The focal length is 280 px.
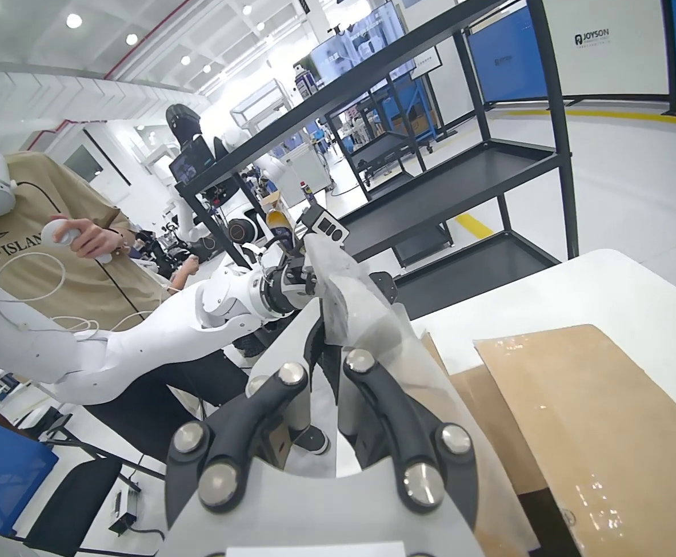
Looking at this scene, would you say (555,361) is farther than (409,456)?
Yes

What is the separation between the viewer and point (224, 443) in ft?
0.206

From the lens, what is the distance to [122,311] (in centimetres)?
69.3

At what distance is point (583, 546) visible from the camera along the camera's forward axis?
130 millimetres

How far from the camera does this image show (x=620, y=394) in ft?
0.615

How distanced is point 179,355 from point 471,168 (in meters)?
0.812

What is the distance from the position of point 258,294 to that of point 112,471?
117.2 cm

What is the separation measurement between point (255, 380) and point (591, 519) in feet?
0.682

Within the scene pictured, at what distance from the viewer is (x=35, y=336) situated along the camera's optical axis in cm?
36.1

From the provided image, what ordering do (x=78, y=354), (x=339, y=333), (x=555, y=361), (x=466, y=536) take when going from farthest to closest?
(x=78, y=354) → (x=555, y=361) → (x=339, y=333) → (x=466, y=536)

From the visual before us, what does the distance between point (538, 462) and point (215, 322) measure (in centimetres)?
40.1

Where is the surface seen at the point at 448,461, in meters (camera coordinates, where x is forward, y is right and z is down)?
(0.061, 0.025, 0.043)

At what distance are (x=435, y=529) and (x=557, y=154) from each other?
747 millimetres

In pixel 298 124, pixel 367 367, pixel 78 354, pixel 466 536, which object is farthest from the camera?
pixel 298 124

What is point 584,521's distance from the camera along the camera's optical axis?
139 millimetres

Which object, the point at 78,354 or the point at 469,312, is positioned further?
the point at 469,312

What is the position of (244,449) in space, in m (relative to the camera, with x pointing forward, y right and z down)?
(0.063, -0.022, 0.041)

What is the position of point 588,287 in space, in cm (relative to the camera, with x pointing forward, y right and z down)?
(45.2, 43.0, 1.8)

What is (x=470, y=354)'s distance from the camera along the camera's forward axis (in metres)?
0.473

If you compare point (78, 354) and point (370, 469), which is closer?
point (370, 469)

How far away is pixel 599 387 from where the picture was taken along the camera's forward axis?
0.197 m

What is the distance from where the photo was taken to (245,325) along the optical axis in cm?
40.3

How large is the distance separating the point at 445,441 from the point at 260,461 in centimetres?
4.4
